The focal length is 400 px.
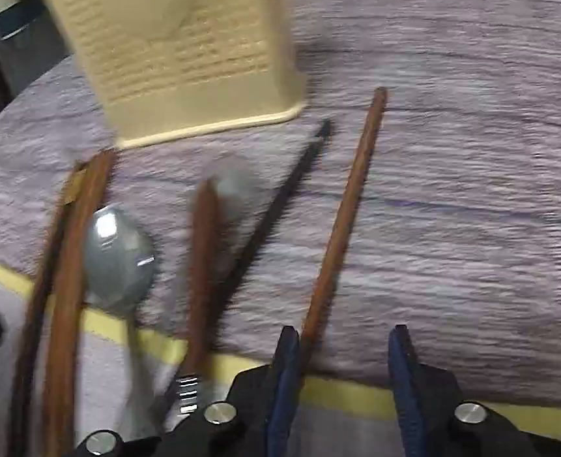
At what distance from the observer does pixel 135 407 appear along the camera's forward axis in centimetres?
13.7

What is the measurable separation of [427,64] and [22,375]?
1.020 feet

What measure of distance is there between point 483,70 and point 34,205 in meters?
0.330

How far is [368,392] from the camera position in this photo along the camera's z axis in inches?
4.86

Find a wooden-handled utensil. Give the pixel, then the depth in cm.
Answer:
(203, 259), 16.8 cm

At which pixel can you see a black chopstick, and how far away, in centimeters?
(269, 220), 18.5 centimeters

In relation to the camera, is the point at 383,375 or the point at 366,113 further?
the point at 366,113

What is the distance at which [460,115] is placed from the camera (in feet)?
0.679

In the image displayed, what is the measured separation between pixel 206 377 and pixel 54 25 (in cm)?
110.5

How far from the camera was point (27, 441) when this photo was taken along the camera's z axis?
13.4 centimetres

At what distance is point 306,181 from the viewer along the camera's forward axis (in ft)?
0.649

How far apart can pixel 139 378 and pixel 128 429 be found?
0.021 meters

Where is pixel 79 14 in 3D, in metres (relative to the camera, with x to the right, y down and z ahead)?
(-0.121, -0.121, 0.188)

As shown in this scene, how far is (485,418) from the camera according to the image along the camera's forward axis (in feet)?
0.220

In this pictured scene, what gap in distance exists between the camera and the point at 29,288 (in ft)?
0.640

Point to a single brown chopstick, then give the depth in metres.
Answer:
(343, 220), 0.175 metres

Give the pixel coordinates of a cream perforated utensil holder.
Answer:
[187,31]

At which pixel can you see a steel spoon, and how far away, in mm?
(118, 259), 171 mm

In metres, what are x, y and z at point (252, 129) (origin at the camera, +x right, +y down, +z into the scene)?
(-0.018, -0.060, 0.240)

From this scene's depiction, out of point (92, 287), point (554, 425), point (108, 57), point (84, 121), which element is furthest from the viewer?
point (84, 121)

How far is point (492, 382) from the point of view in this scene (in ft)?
0.370

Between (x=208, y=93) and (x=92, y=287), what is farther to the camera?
(x=208, y=93)
